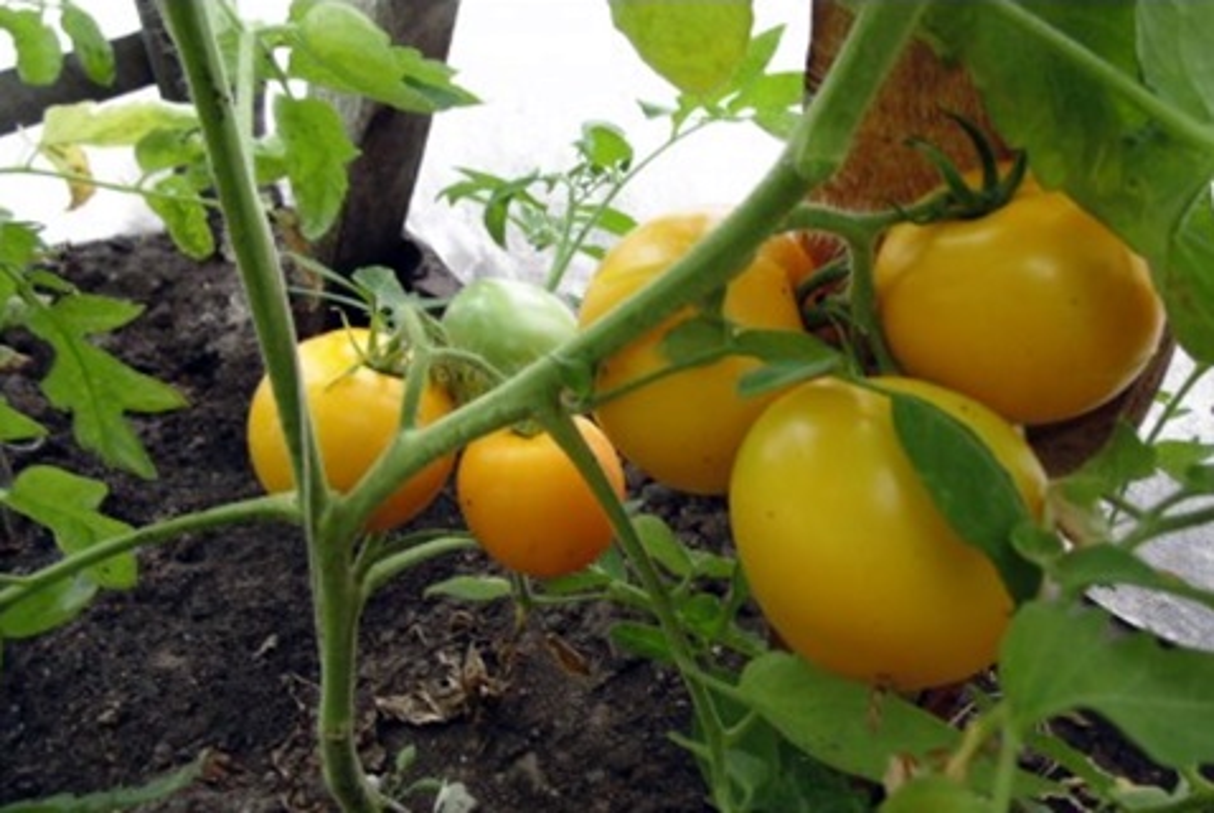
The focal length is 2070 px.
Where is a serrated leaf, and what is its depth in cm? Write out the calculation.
Position in the image: (854, 722)
Opposite edges: (740, 682), (1040, 791)
Size in pixels = √((1040 - 740)² + (791 - 682)²) = 319 px
True size ≈ 7.9 cm
Depth = focal length · true size / size in pixels = 2070 · 7.9 / 319 = 51.3 cm
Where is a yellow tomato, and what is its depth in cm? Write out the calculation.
Position in the image: (869, 537)
Opposite edges: (786, 395), (953, 682)
Size in pixels = √((953 - 786)² + (682 - 395)²) = 332 px
True size ≈ 7.8 cm
Depth = focal length · true size / size in pixels = 2070 · 7.8 / 332 = 48.6 cm
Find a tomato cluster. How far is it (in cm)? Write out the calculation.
Position in the image: (791, 440)
Opposite edges: (257, 456), (1149, 356)
Size in pixels = √((1149 - 257)² + (456 - 356)²) = 898 px
True size ≈ 21.7 cm
Depth = focal length · true size / size in pixels = 2070 · 21.7 / 898 = 50.0 cm
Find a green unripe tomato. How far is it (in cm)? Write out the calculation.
Position in the image: (509, 321)
Opposite edges: (443, 318), (575, 326)
Size in pixels = √((575 - 443)² + (326 - 318)²) = 132 px
True size ≈ 4.5 cm
Depth = focal length · true size / size in pixels = 2070 · 4.5 / 132 = 70.6 cm
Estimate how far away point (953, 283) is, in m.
0.50
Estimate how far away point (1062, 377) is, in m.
0.50
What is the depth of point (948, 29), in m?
0.46
